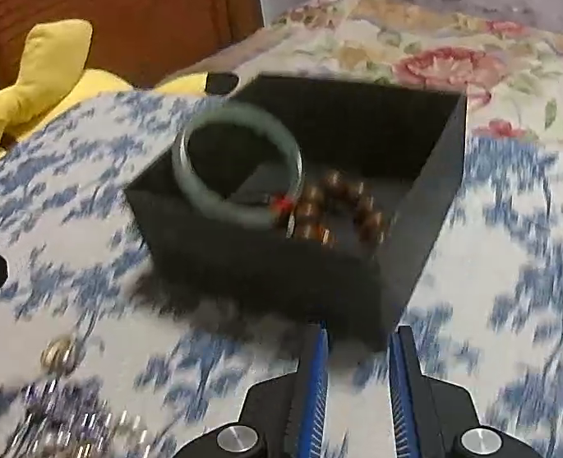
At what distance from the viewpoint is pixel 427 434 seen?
0.078 metres

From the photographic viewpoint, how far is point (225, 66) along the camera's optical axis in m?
1.121

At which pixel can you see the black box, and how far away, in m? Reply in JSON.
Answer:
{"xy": [278, 276], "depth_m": 0.205}

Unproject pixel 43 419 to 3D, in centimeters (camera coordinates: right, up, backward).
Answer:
(-11.4, -8.8, -20.6)

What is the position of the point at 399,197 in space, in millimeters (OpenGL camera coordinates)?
(66, 17, -277)

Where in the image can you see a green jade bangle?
(240, 163)

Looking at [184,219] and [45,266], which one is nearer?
[184,219]

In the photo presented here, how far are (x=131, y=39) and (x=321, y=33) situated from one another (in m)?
0.487

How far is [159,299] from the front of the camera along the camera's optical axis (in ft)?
0.831

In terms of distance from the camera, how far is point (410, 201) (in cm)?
18.8

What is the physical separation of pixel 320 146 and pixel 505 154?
117 mm

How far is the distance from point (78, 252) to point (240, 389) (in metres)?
0.151

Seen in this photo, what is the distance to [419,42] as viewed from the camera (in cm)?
120.5

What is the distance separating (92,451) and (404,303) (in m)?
0.150

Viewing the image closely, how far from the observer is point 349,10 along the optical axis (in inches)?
52.13

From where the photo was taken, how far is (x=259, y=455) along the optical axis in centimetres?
7.7

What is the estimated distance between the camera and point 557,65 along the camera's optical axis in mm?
1007

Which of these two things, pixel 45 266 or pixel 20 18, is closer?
pixel 45 266

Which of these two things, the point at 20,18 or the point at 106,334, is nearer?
the point at 106,334
